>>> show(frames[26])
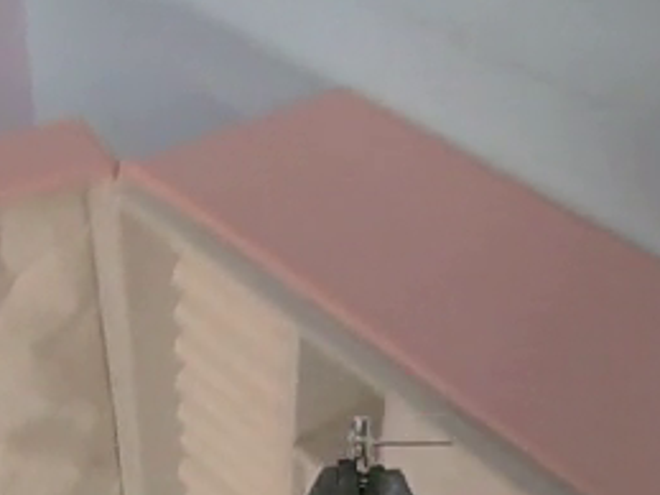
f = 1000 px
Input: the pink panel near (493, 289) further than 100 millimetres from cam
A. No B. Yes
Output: B.
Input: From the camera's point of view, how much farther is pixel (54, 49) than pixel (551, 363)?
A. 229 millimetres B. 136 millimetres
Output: A.
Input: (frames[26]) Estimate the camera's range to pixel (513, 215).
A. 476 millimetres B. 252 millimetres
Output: B.
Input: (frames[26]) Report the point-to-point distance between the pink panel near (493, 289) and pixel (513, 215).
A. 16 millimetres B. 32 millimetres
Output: B.
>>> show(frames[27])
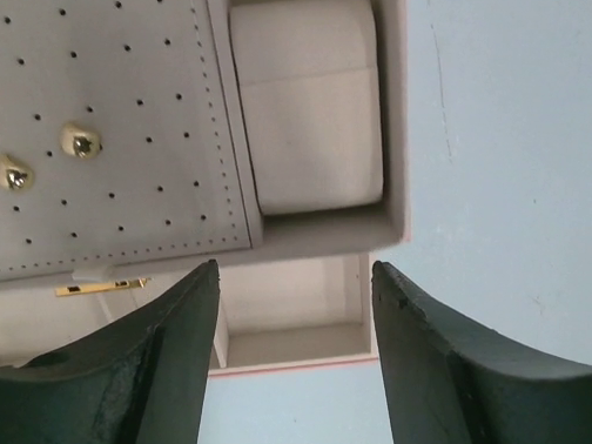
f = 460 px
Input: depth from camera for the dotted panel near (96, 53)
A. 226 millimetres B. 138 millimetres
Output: B.
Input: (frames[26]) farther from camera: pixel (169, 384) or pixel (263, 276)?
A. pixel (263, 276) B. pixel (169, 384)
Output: B.
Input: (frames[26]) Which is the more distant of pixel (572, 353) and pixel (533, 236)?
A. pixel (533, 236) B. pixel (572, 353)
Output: A.
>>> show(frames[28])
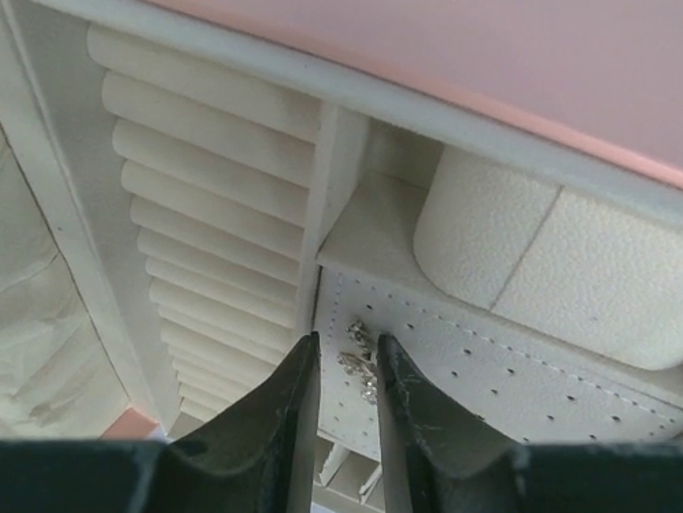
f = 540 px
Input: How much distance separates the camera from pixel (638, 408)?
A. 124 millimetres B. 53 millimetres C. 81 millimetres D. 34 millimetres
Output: A.
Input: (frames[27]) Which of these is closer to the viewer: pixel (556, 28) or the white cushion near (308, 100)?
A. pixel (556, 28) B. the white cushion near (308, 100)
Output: B.
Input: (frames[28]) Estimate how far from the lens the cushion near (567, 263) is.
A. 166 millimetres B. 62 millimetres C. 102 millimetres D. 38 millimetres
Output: C.
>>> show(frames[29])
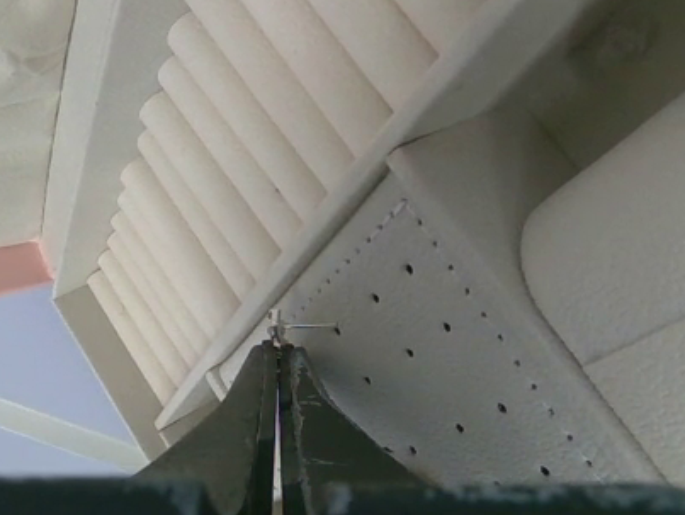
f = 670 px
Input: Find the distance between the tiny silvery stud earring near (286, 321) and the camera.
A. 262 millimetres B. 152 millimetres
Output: B.
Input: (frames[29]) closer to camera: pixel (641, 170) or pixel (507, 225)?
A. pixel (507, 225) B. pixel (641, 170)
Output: B.
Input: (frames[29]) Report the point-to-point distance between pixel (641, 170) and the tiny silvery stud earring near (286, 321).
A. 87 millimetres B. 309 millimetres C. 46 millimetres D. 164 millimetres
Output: A.
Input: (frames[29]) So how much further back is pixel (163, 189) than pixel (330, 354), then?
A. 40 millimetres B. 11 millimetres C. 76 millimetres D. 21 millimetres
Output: A.
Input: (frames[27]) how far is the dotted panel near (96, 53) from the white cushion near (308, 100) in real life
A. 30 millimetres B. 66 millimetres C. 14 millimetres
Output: B.
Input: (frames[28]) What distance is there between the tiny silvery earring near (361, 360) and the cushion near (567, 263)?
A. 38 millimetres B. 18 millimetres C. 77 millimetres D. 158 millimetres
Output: C.
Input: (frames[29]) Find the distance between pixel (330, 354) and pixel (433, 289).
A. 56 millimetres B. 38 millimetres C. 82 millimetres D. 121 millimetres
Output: B.
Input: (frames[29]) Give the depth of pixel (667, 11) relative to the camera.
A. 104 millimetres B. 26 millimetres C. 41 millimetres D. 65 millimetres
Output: A.
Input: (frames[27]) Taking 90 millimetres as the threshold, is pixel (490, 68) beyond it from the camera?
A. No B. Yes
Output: B.
